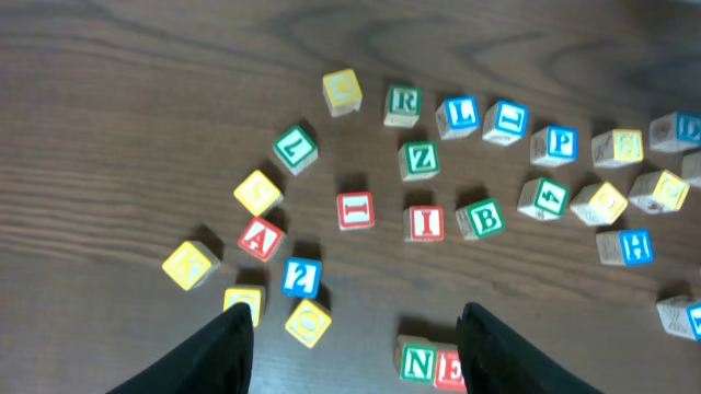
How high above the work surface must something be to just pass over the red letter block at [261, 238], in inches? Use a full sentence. Measured up from the work surface, the highest point of the red letter block at [261, 238] is at 1 inch.
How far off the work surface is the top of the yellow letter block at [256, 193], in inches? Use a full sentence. The top of the yellow letter block at [256, 193] is 1 inch above the work surface.
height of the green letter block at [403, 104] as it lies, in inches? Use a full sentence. The green letter block at [403, 104] rises 1 inch from the work surface.
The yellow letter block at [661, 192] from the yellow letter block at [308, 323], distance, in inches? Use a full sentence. The Euclidean distance from the yellow letter block at [661, 192] to the yellow letter block at [308, 323] measures 14 inches.
